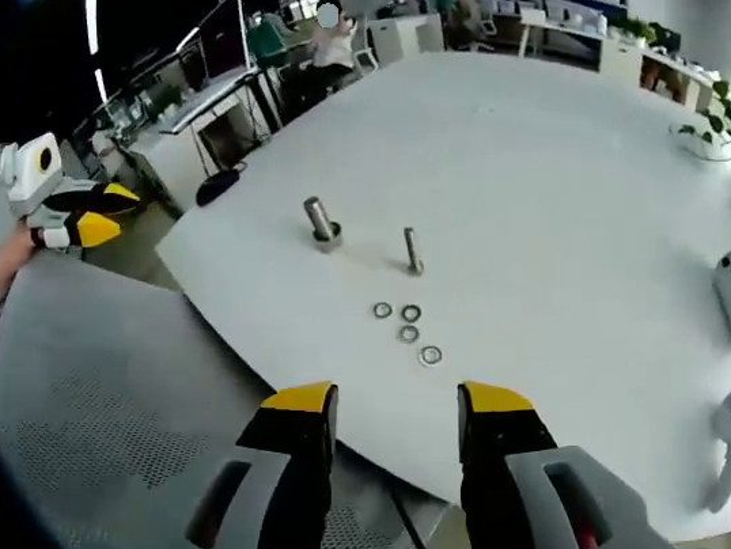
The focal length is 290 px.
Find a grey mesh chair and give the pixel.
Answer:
(106, 408)

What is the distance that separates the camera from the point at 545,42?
2.700 meters

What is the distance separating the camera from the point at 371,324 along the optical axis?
0.270m

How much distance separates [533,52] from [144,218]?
5.824m

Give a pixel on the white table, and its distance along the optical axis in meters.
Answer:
(541, 163), 0.342 meters

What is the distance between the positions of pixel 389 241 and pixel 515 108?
430mm

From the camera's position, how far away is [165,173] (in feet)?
5.090

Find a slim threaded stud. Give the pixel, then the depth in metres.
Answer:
(412,250), 0.265 metres

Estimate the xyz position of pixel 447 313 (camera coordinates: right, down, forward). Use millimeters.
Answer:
(75, 36, 255)

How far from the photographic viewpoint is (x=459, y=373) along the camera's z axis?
8.67 inches

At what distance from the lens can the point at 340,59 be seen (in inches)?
73.64

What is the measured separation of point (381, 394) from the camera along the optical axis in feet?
0.746

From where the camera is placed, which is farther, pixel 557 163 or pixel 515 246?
pixel 557 163

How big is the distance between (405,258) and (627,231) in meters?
0.282

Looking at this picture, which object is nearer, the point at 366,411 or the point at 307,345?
the point at 366,411

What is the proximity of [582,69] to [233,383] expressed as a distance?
4.073 feet

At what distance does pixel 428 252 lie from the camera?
30.3cm

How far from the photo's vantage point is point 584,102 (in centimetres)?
43.8

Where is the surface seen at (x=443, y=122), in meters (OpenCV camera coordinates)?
(0.143, -0.282, 0.470)
